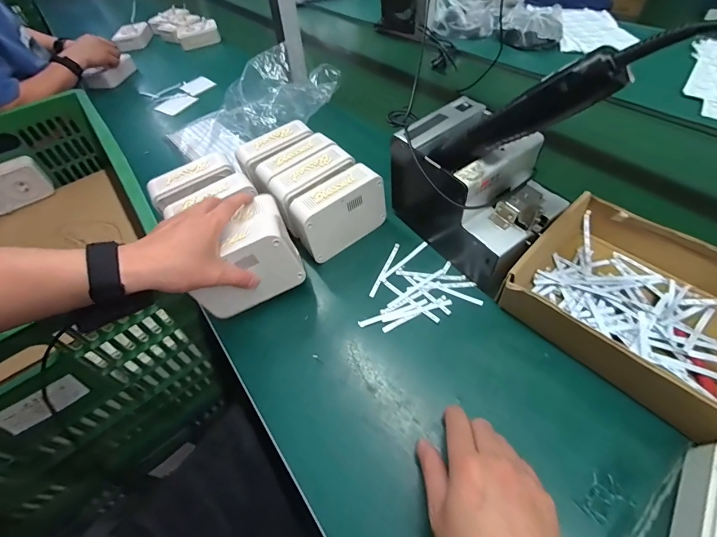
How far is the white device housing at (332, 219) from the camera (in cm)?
48.5
